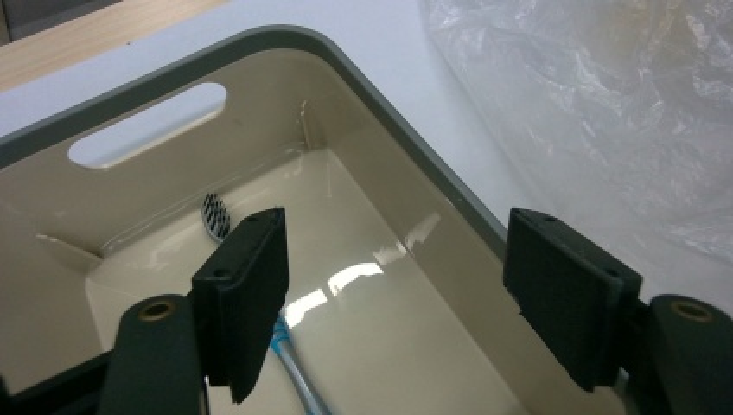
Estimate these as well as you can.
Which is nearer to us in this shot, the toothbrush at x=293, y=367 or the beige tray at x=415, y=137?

The beige tray is nearer the lens.

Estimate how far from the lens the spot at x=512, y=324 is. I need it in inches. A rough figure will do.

It's roughly 6 in from the lens.

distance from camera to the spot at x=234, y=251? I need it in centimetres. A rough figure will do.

8 cm, roughly.

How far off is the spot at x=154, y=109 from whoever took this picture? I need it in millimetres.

I'd estimate 284 mm.

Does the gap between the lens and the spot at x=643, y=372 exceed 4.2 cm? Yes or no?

Yes.

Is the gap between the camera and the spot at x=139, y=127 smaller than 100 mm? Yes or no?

No.

